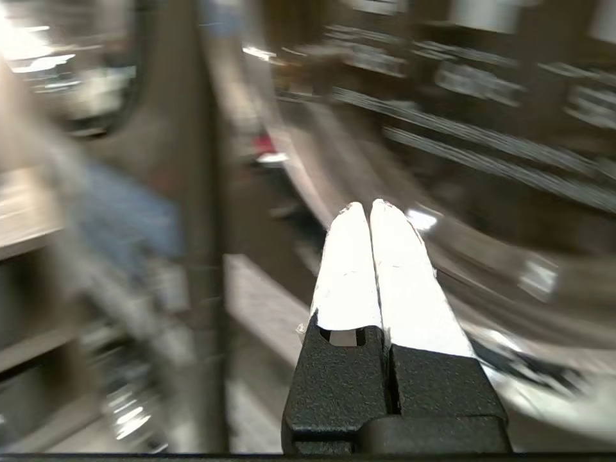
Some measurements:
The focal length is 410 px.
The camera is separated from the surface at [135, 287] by 34.1 inches.
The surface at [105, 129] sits 27.2 inches from the camera.
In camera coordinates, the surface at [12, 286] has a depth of 49.2 inches.
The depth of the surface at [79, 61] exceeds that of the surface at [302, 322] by 7.9 inches.
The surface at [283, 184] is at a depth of 16.4 inches.
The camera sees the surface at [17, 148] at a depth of 56.8 inches.
